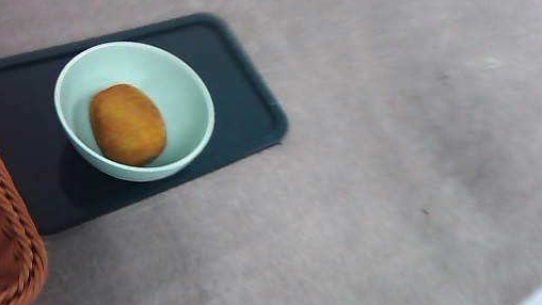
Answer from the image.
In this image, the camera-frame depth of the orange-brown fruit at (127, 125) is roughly 0.385 m.
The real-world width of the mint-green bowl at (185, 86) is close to 0.127 m.
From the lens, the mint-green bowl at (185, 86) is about 0.423 m away.
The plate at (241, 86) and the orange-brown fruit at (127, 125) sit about 0.154 m from each other.
